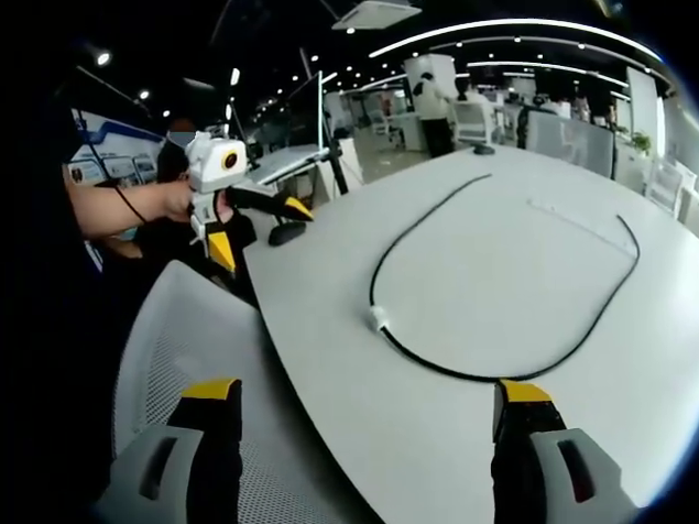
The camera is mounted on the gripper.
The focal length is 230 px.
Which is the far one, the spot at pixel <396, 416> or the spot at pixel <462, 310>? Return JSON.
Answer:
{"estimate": "spot at pixel <462, 310>"}
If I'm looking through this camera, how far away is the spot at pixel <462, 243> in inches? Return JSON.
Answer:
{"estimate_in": 14.2}
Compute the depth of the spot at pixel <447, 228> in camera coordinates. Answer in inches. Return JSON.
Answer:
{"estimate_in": 16.1}
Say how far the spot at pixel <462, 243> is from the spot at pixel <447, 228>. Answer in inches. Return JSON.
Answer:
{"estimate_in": 2.3}
